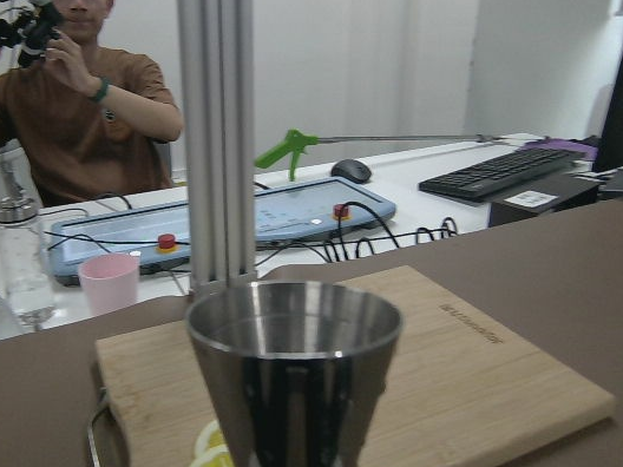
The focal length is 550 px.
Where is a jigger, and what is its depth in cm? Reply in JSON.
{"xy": [293, 395], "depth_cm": 14.1}
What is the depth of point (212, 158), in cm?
51.1
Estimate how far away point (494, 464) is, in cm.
34.9
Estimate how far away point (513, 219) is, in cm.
89.3
